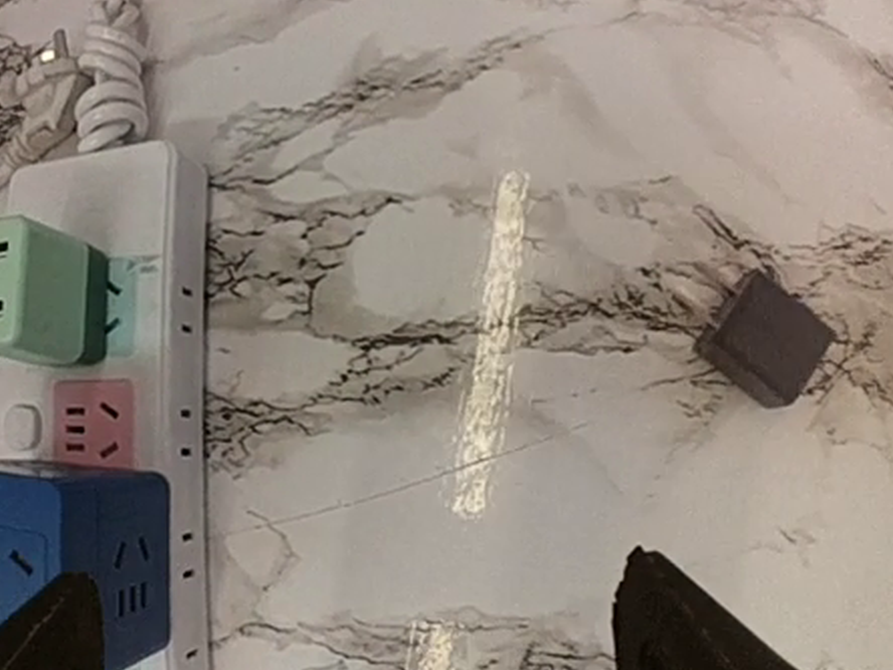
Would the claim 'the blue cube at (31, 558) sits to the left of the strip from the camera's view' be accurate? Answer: yes
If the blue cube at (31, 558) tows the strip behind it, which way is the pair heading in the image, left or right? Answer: left
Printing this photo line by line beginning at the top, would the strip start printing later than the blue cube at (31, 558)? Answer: no
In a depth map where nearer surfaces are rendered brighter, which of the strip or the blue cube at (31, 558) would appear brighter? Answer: the blue cube
